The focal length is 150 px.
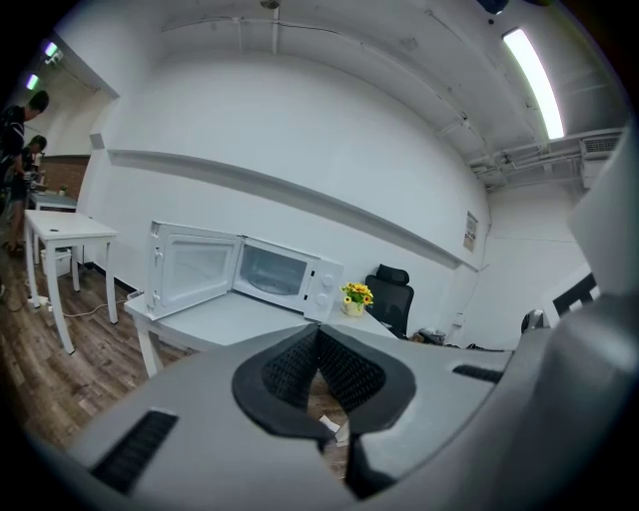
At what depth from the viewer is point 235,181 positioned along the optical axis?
1147mm

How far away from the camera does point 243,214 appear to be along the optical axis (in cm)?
119.5

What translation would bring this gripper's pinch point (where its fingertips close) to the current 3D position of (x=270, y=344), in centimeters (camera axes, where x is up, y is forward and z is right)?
(0.0, -3.2, -3.6)

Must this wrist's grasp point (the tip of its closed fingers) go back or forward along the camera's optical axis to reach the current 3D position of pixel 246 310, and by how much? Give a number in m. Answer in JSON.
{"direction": "forward", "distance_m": 0.390}

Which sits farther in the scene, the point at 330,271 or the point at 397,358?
the point at 330,271

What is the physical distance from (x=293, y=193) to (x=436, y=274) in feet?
6.823

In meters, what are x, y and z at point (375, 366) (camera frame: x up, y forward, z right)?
(-0.052, 0.058, 0.027)

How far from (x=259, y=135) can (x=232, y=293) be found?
1.242 m

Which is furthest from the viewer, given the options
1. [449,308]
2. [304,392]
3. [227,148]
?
[449,308]

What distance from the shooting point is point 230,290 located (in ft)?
1.964

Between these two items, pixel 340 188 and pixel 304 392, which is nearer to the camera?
pixel 304 392

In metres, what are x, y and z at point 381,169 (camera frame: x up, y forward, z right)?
(0.815, 1.281, 0.611)

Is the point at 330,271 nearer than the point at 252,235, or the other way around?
the point at 330,271

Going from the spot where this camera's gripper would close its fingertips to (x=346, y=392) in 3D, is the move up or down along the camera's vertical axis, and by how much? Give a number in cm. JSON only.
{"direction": "down", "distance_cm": 3.1}

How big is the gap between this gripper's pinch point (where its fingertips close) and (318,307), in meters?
0.482

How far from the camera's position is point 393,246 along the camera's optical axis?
5.060 feet

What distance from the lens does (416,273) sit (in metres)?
1.656

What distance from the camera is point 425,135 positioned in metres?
1.394

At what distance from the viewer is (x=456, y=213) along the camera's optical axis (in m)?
1.607

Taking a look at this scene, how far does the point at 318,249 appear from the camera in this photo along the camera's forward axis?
1361 millimetres

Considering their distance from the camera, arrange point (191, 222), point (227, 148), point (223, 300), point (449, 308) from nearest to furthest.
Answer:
point (223, 300) → point (227, 148) → point (191, 222) → point (449, 308)

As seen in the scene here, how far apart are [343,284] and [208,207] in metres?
1.441

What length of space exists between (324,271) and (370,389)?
0.502 meters

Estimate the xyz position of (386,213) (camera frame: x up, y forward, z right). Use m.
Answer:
(0.385, 1.332, 0.647)

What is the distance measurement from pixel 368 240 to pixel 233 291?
127.0cm

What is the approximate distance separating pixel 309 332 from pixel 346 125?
168.6cm

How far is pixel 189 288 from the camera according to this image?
36.8 cm
